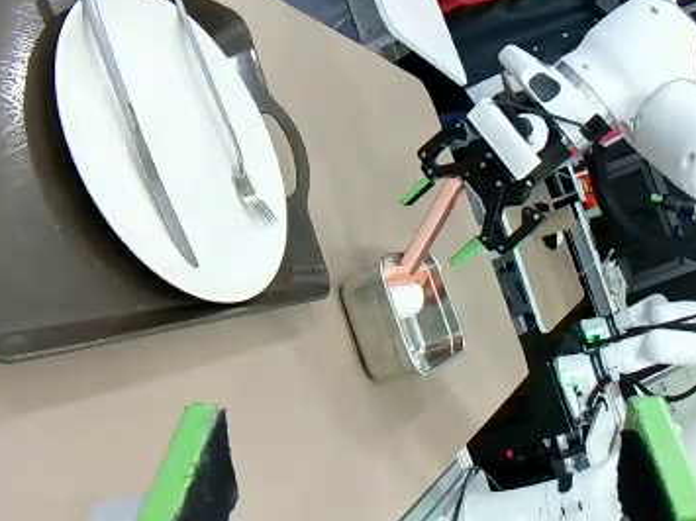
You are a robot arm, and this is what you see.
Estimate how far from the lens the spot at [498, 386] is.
It's about 42.1 inches away.

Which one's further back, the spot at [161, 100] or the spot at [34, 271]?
The spot at [161, 100] is further.

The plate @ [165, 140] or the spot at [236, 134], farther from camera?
the spot at [236, 134]

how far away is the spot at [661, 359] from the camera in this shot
84.0 inches from the camera.

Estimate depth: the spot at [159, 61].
It's roughly 20.8 inches from the lens.

